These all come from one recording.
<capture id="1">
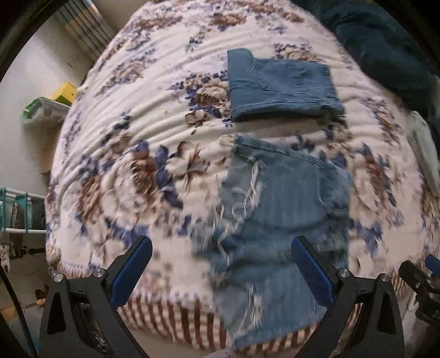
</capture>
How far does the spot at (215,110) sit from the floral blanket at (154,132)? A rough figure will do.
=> 15 centimetres
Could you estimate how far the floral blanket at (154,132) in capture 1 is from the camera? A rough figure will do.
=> 36 centimetres
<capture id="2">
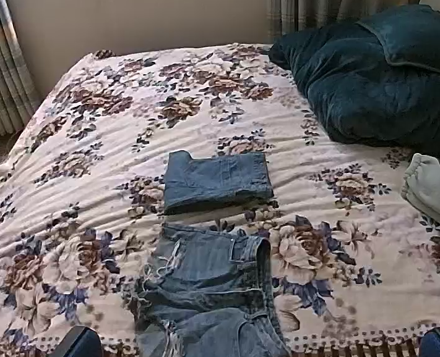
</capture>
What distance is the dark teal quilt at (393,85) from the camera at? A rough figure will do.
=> 111 centimetres
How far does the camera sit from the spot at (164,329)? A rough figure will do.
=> 75 centimetres
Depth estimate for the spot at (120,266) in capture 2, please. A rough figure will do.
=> 90 centimetres
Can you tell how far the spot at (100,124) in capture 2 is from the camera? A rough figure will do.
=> 140 centimetres
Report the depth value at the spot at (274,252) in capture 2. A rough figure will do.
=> 90 centimetres
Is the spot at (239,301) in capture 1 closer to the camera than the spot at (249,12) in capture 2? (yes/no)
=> yes
